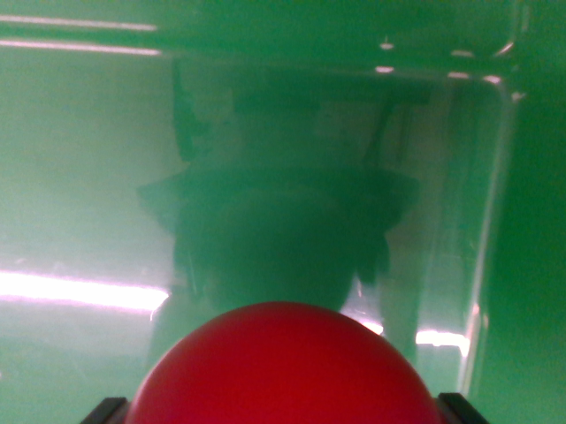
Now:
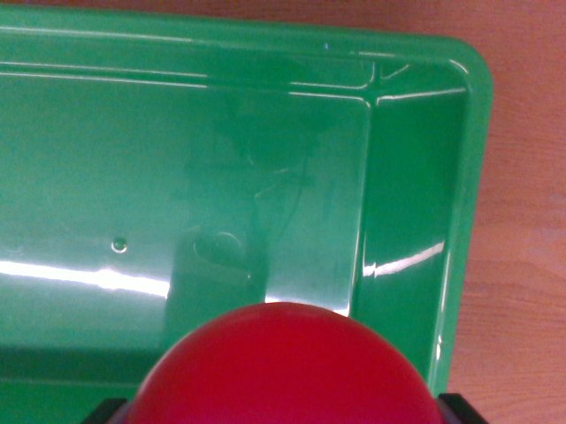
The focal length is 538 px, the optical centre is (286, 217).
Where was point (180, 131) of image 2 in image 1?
[98, 150]
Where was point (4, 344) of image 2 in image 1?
out of view
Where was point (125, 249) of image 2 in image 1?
out of view
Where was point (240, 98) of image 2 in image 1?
[226, 79]
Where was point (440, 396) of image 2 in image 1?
on the gripper
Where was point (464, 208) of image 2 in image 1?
out of view
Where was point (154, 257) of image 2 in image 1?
[54, 401]
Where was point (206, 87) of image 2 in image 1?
[151, 53]
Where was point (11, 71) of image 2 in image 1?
out of view
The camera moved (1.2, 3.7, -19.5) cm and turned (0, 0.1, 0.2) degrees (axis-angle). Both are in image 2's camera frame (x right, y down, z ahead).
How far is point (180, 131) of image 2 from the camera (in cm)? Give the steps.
Match in image 1: (98, 150)
Lens distortion: small
Without the rotation = (98, 150) rotated by (0, -0.1, -0.2) degrees = (97, 151)
Shift in x = 97 - 180 = -83 px
Pixels from centre = 97 - 286 = -189 px
Depth = (focal length × move right - pixels from centre × move ahead) / shift = (538 × 1.2 - (-189) × (-19.5)) / (-83) = (645.6 - 3685.5) / (-83) = -3039.9 / (-83) = 36.6 cm
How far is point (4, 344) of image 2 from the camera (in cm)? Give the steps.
Match in image 1: out of view, so can't triangulate
Depth ≈ 40.5 cm
